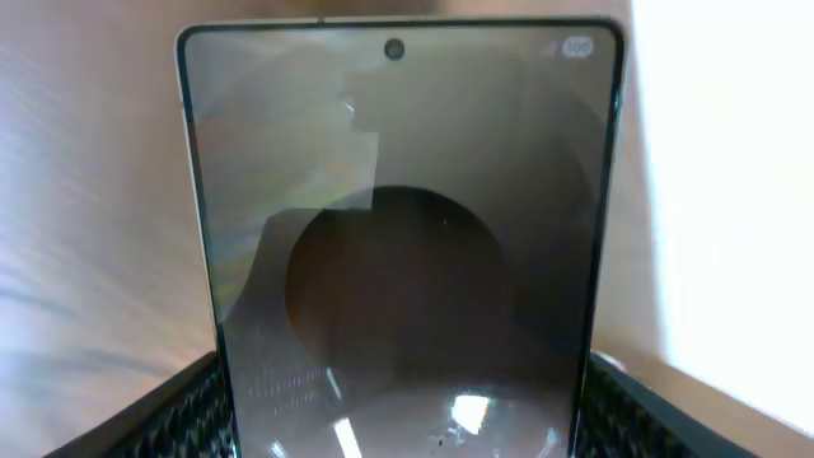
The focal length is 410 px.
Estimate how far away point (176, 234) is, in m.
0.238
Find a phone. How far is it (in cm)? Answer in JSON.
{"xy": [402, 139], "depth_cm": 7.5}
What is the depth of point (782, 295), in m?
0.587
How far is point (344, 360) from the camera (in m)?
0.088
